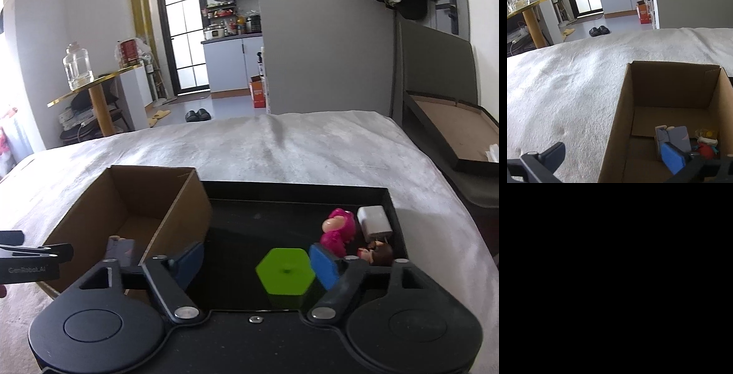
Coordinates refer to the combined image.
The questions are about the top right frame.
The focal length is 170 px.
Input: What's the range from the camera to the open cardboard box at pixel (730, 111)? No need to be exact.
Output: 17cm
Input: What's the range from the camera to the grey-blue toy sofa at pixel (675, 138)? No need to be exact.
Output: 19cm
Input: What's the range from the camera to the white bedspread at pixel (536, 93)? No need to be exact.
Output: 42cm
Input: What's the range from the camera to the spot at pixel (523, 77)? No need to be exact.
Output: 52cm
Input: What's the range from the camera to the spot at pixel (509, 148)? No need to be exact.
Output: 28cm
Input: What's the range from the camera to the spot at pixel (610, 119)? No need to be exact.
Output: 29cm
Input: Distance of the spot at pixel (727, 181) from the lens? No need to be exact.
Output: 6cm
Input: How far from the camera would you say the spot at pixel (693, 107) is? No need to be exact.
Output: 27cm
